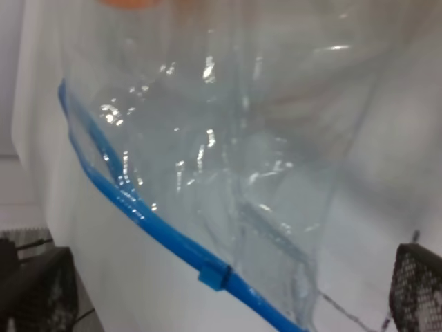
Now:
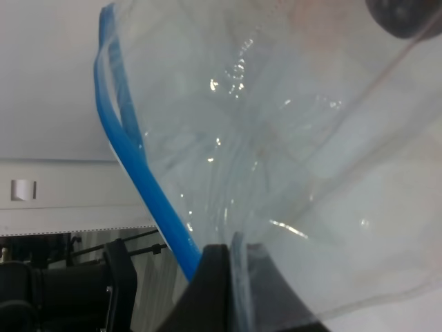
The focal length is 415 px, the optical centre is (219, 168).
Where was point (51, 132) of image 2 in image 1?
out of view
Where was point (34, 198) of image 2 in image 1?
out of view
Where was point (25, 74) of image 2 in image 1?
out of view
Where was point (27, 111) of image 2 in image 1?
out of view
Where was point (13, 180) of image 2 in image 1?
out of view
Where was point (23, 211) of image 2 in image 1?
out of view
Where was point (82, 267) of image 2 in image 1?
on the gripper
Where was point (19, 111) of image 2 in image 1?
out of view
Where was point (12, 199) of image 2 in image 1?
out of view
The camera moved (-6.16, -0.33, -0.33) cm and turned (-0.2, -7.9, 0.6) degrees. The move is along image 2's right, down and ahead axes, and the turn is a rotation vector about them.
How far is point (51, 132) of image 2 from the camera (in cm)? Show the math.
Same point in image 1: out of view, so can't triangulate
Depth by eye ~ 90.6 cm
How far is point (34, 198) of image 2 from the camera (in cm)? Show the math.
Same point in image 1: out of view, so can't triangulate
Depth by eye ~ 140.5 cm
